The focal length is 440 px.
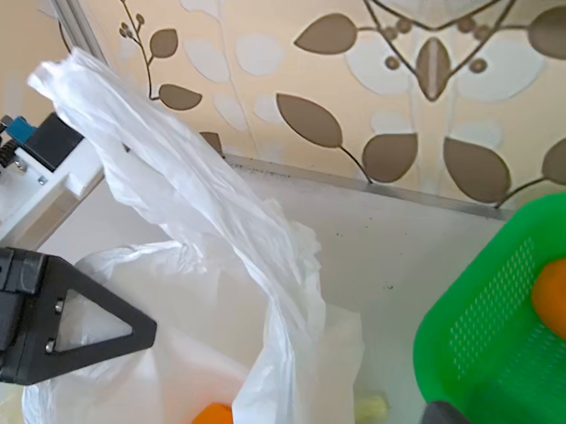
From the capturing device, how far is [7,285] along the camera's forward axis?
0.208 meters

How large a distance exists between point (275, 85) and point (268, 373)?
466mm

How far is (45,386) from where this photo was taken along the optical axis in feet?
0.842

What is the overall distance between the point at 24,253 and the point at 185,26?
50.1cm

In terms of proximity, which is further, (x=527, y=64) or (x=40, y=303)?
(x=527, y=64)

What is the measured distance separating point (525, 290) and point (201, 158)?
0.411 m

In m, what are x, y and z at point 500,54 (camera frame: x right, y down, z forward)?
(0.218, -0.154, 0.494)

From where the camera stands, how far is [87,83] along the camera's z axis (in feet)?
0.605

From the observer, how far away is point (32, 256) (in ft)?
0.728

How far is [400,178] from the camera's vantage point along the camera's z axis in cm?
65.6

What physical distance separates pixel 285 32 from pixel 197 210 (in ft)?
1.381

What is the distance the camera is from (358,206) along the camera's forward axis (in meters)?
0.646

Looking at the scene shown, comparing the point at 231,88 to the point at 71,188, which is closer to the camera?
the point at 71,188

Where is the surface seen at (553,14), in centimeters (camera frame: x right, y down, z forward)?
(24.4, -17.4, 45.0)

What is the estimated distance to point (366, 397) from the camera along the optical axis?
0.475 metres

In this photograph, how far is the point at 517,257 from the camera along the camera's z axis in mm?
467

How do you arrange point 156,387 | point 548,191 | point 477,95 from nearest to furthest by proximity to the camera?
point 156,387
point 477,95
point 548,191

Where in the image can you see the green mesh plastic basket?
[446,328]
